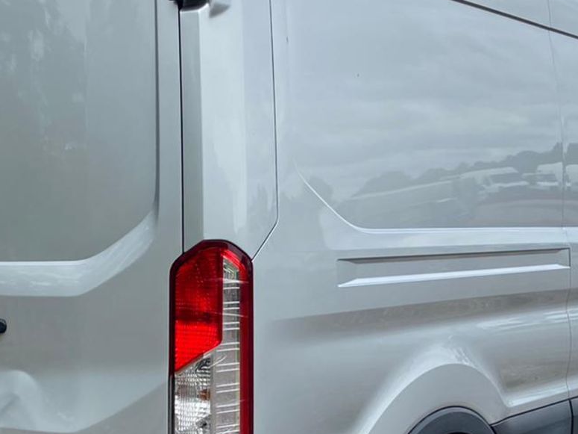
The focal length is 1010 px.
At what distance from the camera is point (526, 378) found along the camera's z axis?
3.53 m

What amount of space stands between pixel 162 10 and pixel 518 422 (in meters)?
1.92

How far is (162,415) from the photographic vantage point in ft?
7.75

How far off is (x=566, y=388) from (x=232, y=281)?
1.93m

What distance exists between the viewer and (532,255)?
11.6ft

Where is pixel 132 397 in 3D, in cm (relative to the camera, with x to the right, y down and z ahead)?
(-38, 43, 240)

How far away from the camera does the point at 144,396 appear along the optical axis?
238 cm

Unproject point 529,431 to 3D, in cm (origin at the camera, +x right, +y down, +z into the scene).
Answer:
(83, 74, 353)

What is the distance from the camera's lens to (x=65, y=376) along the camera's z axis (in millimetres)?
2494

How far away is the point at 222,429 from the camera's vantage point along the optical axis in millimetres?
2347

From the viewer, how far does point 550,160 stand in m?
3.76

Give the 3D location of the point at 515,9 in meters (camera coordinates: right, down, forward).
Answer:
(0.80, -0.73, 3.65)

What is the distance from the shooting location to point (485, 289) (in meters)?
3.27

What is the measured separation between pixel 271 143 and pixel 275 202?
15 centimetres

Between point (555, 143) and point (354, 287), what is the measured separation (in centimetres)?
146

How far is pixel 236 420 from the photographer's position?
7.73ft
